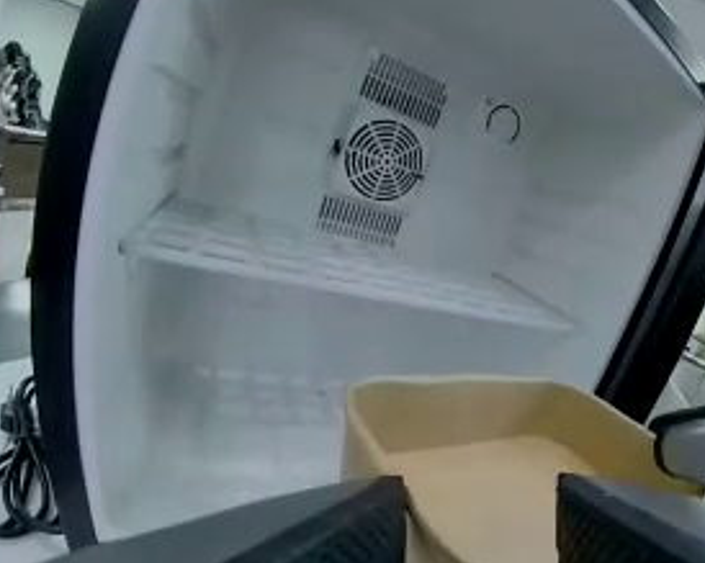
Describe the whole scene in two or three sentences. The camera looks into the white interior of what looks like a small fridge, with a shelf across it and a round vent on the back wall. A tan, open bin is in front at the lower right, between two dark gripper fingers. Black cables lie on a light surface at the left edge.
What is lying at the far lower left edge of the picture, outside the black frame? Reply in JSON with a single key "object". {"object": "black cables"}
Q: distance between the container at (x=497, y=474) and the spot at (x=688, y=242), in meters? 0.268 m.
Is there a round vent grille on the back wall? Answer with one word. Yes
